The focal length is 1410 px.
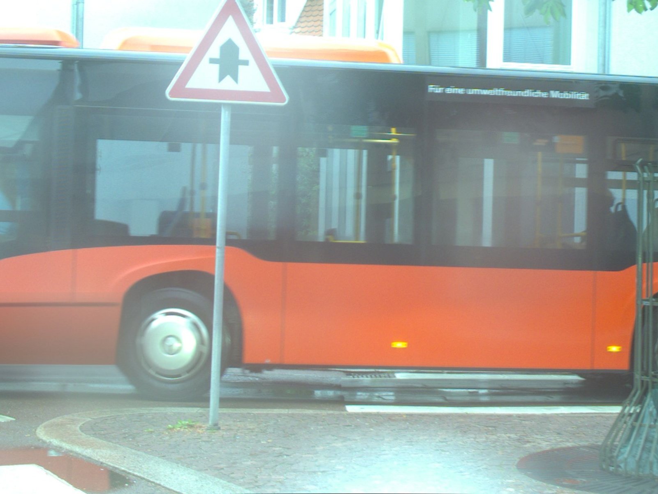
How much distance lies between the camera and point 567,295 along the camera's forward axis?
11.9 m

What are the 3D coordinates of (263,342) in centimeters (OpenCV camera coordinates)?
(-56, 81, 1197)

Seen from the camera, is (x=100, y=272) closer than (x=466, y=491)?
No

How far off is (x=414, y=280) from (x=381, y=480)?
3865mm

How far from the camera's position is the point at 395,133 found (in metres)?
11.7

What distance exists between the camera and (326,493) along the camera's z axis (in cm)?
768

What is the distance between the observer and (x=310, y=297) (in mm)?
11625

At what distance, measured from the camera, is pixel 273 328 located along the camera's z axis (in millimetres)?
12035

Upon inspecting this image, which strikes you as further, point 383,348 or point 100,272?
point 100,272

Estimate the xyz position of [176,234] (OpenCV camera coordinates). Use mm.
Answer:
(-1241, -106, 11480)

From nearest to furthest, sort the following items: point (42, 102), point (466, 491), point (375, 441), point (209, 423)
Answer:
point (466, 491) < point (375, 441) < point (209, 423) < point (42, 102)

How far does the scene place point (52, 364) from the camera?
11328mm

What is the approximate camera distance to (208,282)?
11.9 m

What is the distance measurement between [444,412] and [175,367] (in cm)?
222

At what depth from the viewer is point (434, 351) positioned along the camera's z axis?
11.7 meters

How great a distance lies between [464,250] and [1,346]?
512 cm

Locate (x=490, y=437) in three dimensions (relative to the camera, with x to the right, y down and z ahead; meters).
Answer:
(1.10, 1.28, 9.56)

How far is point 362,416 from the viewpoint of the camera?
10.5 meters

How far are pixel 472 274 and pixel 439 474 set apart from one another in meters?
3.77

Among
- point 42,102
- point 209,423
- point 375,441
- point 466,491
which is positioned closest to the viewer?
point 466,491

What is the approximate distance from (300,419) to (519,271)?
8.55ft

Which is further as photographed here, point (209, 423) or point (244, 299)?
point (244, 299)

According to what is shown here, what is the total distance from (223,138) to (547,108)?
3.10 metres
